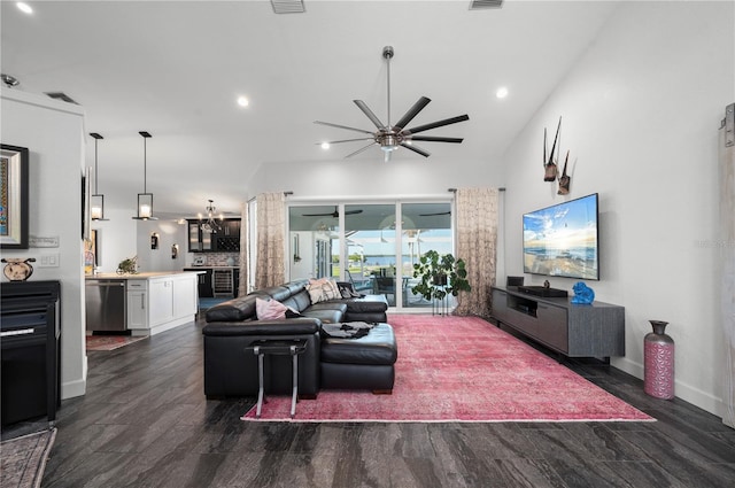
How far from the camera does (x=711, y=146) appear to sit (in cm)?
240

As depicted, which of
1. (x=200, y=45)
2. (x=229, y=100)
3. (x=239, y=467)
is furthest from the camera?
(x=229, y=100)

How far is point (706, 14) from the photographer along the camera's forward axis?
243 cm

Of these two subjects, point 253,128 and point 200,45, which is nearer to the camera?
point 200,45

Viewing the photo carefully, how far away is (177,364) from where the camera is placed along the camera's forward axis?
11.6ft

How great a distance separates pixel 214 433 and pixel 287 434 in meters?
0.50

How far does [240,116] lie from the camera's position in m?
4.90

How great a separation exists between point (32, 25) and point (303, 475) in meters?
4.85

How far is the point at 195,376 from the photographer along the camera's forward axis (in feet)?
10.5

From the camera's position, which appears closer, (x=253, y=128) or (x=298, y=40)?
(x=298, y=40)

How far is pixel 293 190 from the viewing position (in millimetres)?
6430

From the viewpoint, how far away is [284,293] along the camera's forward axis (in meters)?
4.16

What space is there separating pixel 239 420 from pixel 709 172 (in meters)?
3.97

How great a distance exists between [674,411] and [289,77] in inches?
201

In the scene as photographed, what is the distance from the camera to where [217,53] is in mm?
3684

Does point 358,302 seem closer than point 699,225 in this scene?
No

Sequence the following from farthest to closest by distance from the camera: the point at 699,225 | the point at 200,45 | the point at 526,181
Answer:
the point at 526,181, the point at 200,45, the point at 699,225

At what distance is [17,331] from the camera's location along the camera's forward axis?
2.16m

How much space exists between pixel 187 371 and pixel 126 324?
229cm

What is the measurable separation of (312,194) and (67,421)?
15.8 ft

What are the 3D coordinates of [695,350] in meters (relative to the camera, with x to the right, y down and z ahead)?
(2.59, 0.84, 2.51)

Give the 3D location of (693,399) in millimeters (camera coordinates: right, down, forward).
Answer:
(2553, 1216, 2488)

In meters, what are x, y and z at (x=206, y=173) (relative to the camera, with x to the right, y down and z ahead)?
(-3.54, -1.54, 6.96)
